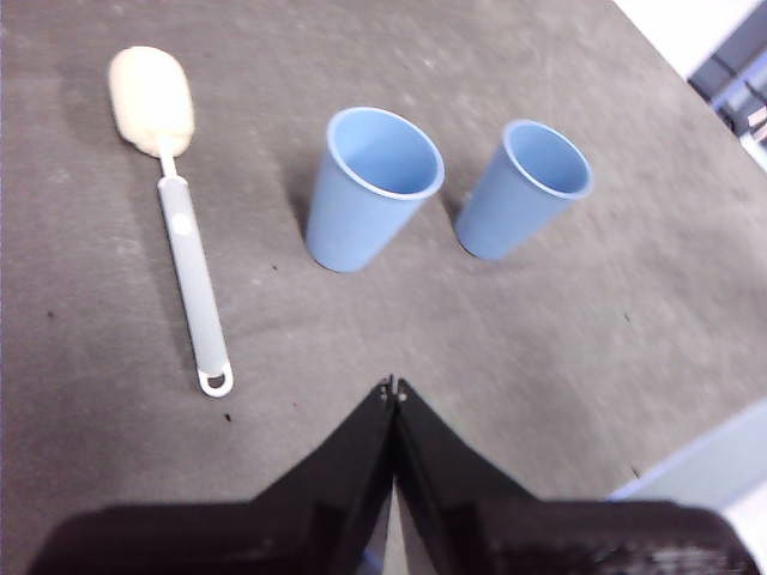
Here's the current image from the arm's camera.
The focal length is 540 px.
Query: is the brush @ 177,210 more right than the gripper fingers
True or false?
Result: false
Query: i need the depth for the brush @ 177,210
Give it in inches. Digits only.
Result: 14.9
